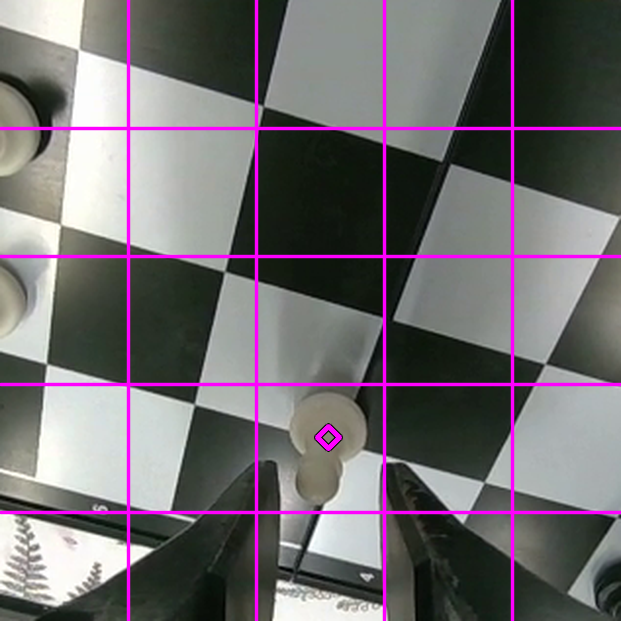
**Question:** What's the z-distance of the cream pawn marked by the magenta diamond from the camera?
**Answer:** ~15.3cm

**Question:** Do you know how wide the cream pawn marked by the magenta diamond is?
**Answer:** ~1.3cm

